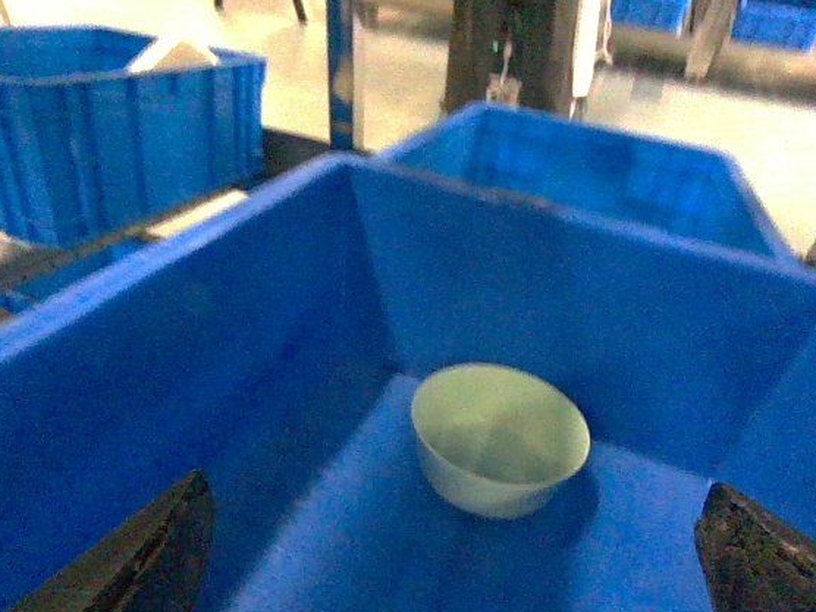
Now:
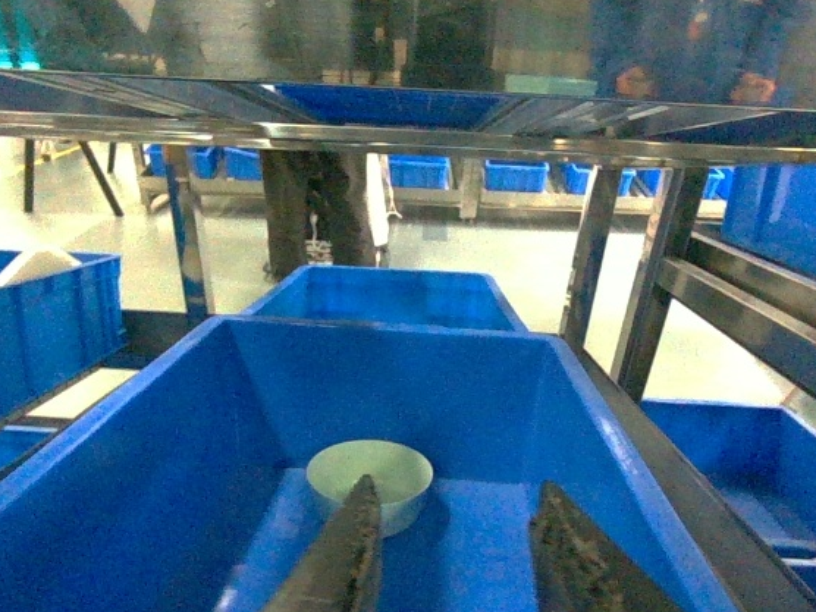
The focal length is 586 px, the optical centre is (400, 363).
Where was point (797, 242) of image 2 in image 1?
out of view
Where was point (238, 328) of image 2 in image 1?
[361, 178]
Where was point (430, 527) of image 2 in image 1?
[566, 514]
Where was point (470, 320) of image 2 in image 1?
[685, 215]
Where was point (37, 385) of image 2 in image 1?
[154, 200]
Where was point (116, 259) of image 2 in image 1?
[261, 63]
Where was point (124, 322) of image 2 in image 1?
[263, 141]
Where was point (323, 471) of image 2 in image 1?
[437, 402]
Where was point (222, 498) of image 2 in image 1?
[305, 398]
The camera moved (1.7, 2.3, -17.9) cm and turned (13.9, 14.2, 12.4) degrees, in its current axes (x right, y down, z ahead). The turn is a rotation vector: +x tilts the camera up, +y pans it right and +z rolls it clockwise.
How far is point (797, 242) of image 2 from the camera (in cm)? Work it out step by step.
Match in image 1: out of view, so can't triangulate
Depth ≈ 76.3 cm
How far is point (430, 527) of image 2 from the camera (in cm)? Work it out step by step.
Match in image 1: (566, 514)
Lens distortion: small
Without the rotation = (566, 514) rotated by (-13.9, -14.2, -12.4) degrees = (470, 640)
Parallax in y = 640 - 527 = 113 px
Pixels from centre = 640 - 363 = 277 px
Depth = (focal length * move down - pixels from centre * move ahead) / parallax = (586 * 2.3 - 277 * (-17.9)) / 113 = (1347.8 - (-4958.3)) / 113 = 6306.1 / 113 = 55.8 cm
